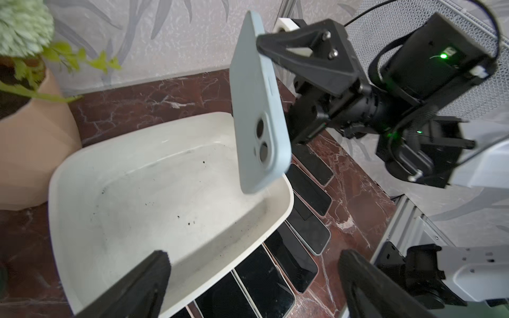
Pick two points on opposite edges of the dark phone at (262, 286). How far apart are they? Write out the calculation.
Physical span ≈ 7.0 cm
Edges: (249, 295), (281, 275)
Span in pixels = √((281 - 249)² + (295 - 275)²) = 38 px
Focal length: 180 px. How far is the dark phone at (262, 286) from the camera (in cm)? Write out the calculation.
Depth = focal length · physical span / span in pixels = 180 · 7.0 / 38 = 33.2 cm
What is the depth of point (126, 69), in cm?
48.5
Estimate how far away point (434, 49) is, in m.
0.163
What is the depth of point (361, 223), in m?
0.494
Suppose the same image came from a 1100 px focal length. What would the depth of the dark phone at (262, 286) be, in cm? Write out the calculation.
Depth = focal length · physical span / span in pixels = 1100 · 7.0 / 38 = 202.6 cm
